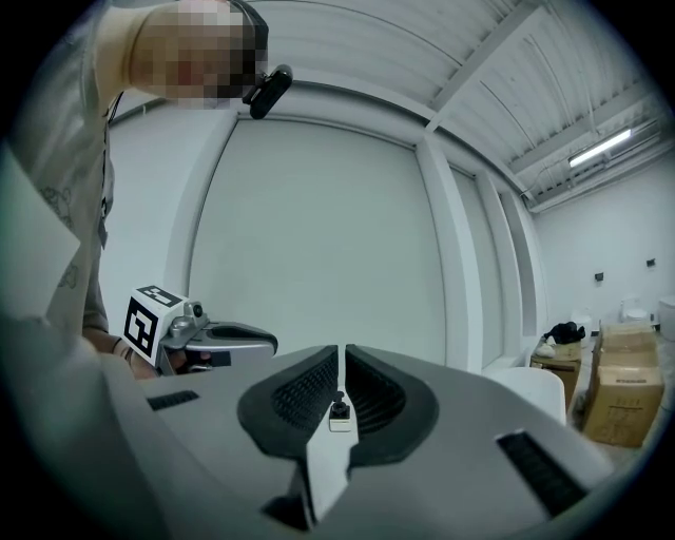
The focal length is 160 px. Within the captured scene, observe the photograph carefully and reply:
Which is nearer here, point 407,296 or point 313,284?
point 313,284

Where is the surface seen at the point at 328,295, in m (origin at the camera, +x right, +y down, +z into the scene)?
(-0.058, 0.139, 0.792)

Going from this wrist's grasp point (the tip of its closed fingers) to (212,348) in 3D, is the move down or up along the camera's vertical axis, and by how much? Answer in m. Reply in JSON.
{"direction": "down", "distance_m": 0.041}

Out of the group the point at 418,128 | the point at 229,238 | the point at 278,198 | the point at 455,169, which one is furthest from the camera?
the point at 455,169

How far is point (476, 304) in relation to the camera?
90.2 cm

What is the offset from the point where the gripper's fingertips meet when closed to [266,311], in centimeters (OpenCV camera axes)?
(-33.9, 15.1, 58.7)

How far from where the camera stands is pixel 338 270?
82.8 centimetres

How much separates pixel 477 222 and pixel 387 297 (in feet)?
4.607

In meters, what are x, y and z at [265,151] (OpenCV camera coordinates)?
(-0.480, -0.752, 0.833)

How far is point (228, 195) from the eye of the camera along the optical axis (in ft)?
2.403

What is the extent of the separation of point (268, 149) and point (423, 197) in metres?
1.192

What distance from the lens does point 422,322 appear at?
3.111ft

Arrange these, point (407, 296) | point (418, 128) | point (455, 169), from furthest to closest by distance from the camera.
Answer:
1. point (455, 169)
2. point (418, 128)
3. point (407, 296)

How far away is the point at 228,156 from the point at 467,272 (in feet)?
5.737

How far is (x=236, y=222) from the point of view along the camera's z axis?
72.3cm

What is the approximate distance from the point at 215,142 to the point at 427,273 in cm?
163.2

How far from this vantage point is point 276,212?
2.587 ft

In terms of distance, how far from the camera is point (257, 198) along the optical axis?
0.773 m

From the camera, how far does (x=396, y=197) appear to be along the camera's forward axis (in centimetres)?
104.2

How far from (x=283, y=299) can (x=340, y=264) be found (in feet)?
1.109

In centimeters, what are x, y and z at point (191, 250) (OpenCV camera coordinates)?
(-75.7, -9.1, 63.5)

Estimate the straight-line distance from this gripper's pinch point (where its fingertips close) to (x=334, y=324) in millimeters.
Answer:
708

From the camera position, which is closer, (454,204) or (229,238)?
(229,238)

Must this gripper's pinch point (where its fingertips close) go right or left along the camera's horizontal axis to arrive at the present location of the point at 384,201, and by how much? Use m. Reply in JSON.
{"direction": "right", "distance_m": 0.304}

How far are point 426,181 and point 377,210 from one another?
24.98 inches

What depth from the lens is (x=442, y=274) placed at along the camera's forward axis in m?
1.065
